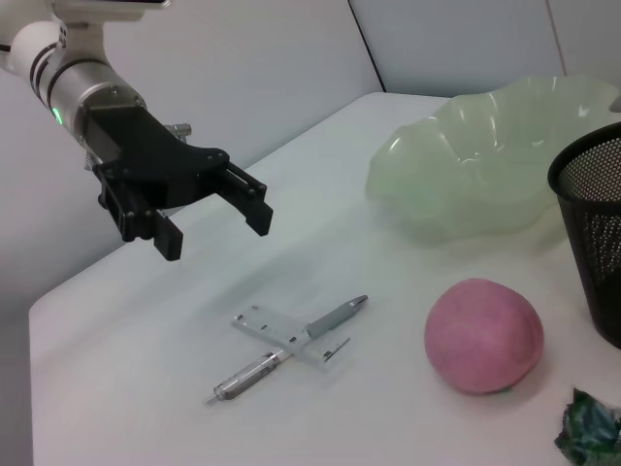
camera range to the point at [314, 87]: 89 cm
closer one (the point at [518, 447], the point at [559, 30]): the point at [518, 447]
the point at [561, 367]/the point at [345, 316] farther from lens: the point at [345, 316]
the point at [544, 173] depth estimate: 50 cm
